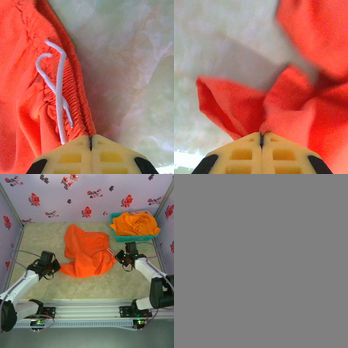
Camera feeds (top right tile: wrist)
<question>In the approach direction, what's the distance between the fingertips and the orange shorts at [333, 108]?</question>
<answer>approx. 8 cm</answer>
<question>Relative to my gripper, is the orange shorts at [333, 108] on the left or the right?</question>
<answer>right</answer>
